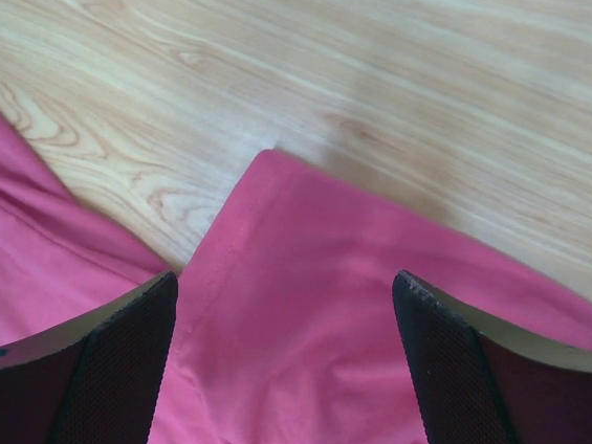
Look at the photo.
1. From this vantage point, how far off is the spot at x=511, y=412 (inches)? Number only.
2.8
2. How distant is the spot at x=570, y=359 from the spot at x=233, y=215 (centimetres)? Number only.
14.3
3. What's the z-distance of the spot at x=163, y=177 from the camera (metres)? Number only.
0.202
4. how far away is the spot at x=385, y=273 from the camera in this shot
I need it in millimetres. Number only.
185
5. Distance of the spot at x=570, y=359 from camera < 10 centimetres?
yes
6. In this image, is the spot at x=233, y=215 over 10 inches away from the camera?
no
